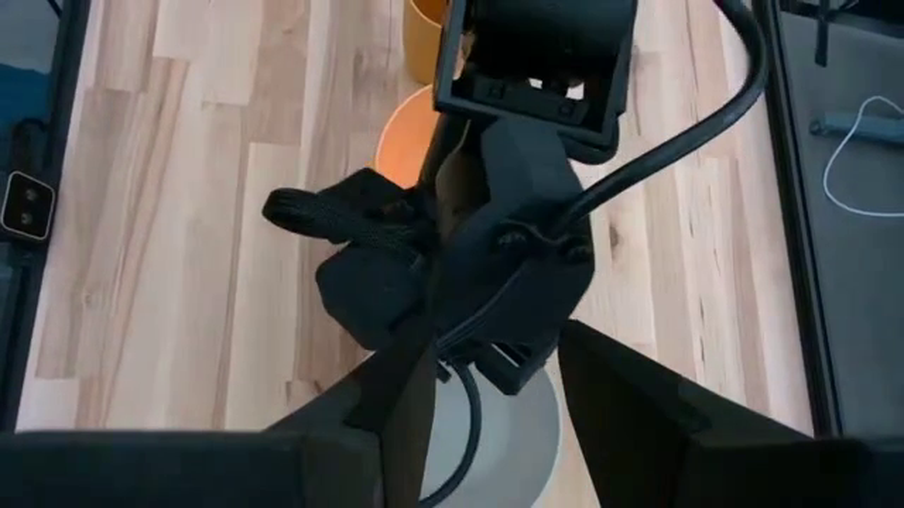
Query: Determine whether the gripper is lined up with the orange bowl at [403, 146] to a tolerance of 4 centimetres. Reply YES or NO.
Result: NO
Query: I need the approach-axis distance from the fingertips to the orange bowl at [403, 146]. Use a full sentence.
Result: In the gripper's forward direction, the gap from the tips to the orange bowl at [403, 146] measures 31.3 centimetres.
